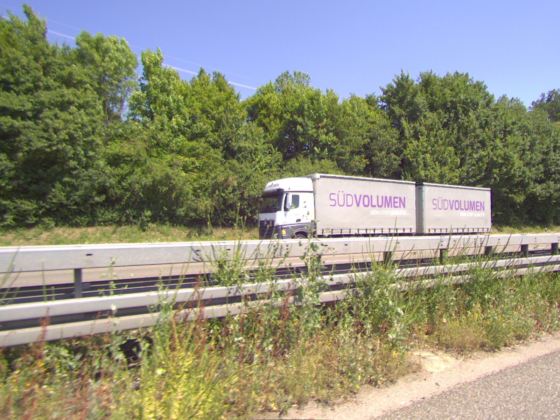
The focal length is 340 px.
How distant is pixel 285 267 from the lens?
13.2ft

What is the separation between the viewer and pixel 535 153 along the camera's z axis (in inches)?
1750

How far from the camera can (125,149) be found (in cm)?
2399

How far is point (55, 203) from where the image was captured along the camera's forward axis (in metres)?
22.4

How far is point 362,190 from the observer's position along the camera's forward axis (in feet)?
65.4

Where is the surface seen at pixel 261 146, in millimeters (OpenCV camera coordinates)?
(-1734, -5704, 32432)

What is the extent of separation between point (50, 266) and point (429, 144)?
137 ft

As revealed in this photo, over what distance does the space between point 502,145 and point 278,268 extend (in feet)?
156

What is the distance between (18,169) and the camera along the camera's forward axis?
20626 mm

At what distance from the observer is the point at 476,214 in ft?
83.5

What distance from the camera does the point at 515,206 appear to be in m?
47.8

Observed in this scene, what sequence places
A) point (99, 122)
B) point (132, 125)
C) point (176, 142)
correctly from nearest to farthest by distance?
point (99, 122), point (132, 125), point (176, 142)

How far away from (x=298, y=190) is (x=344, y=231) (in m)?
3.44

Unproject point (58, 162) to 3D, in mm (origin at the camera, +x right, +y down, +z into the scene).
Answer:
(-13632, -2830, 21863)

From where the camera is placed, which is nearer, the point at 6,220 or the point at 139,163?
the point at 6,220

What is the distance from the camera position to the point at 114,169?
23.4 meters

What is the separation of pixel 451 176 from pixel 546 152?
1991 cm

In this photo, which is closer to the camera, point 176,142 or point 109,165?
point 109,165

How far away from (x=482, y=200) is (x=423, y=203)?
6.91 meters

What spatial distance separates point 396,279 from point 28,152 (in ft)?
75.5

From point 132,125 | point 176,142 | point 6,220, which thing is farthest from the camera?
point 176,142

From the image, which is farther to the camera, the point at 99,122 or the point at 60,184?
the point at 99,122

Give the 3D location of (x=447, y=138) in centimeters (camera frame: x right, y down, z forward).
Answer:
(1853, -759, 3756)
